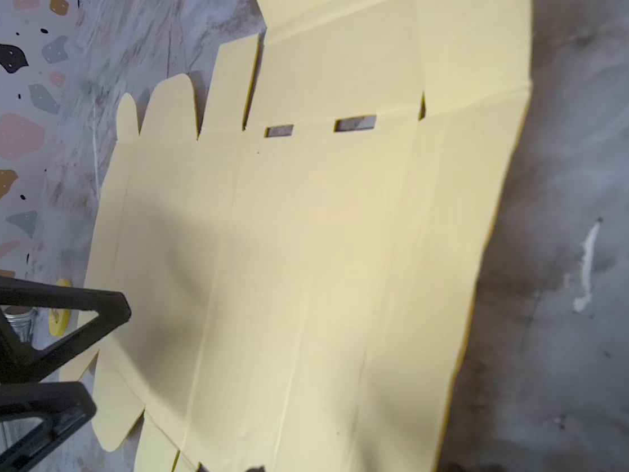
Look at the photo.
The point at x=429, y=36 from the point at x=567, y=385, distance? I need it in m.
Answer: ~0.090 m.
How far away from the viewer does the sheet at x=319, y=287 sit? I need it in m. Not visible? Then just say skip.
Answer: ~0.128 m.
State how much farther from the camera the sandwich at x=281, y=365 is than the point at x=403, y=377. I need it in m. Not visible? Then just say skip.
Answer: skip
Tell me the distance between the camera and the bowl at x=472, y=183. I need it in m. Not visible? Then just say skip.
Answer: skip
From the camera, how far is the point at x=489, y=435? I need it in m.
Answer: ~0.086 m.
